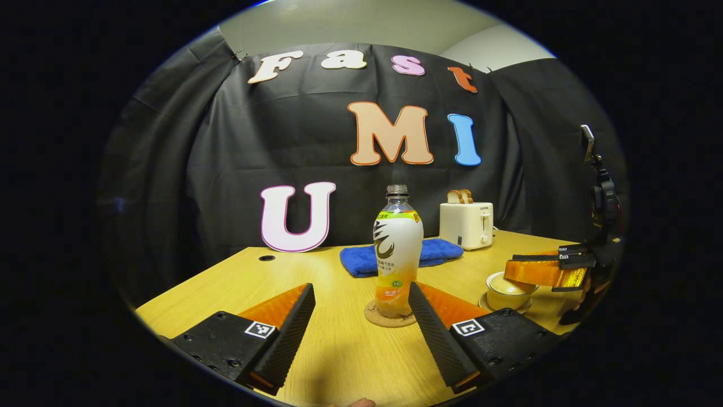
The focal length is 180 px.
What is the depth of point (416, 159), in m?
0.74
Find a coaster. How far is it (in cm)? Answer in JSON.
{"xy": [385, 321], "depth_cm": 21.1}
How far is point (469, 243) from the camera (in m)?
0.53
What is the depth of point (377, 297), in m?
0.23
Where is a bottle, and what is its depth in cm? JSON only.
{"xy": [397, 254], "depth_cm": 20.3}
